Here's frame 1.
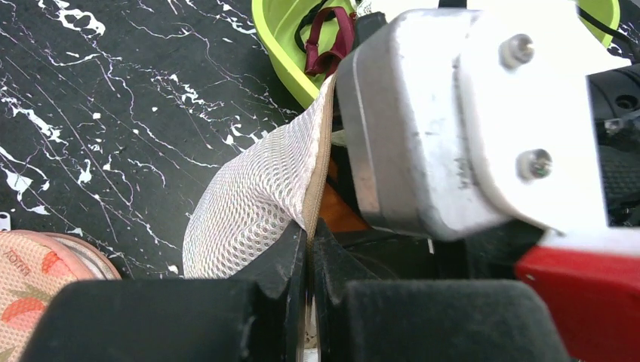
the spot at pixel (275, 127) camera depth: 320 mm
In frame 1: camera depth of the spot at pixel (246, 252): 143 mm
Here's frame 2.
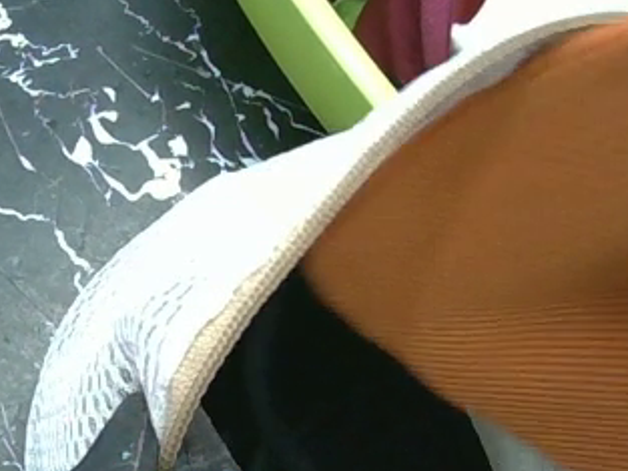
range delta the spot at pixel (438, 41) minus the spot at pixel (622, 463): 132 mm
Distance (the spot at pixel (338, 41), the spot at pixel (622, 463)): 140 mm
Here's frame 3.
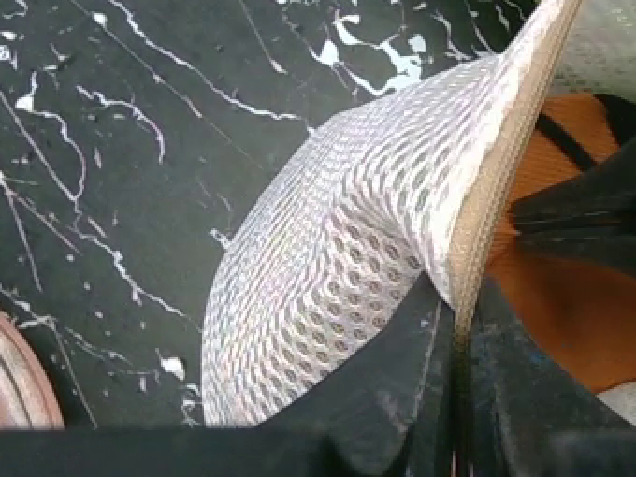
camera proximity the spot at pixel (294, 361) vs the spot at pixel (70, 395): The spot at pixel (294, 361)
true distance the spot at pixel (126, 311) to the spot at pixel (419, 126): 171 mm
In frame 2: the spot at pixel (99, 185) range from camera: 295 mm
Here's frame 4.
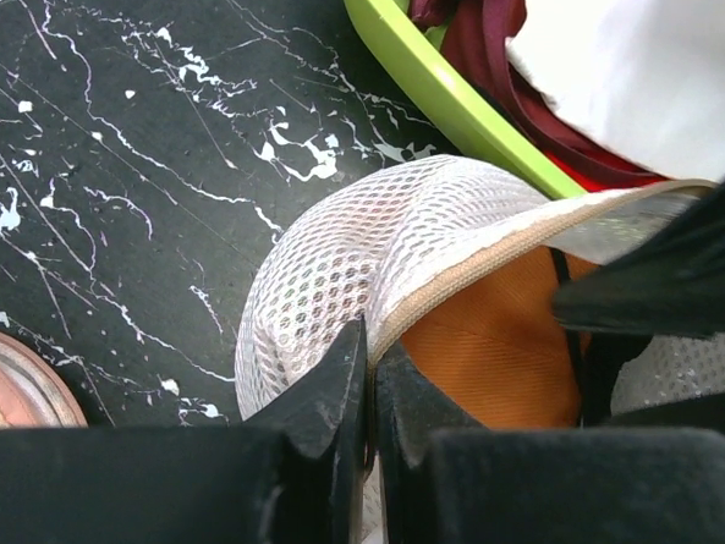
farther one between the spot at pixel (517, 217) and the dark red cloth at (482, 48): The dark red cloth at (482, 48)
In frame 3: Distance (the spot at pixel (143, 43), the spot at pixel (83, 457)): 285 mm
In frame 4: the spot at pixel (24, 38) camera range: 263 mm
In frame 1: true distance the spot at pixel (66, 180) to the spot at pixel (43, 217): 34 mm
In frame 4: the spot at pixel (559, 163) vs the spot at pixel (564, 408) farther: The spot at pixel (559, 163)
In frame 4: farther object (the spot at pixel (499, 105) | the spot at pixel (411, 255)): The spot at pixel (499, 105)
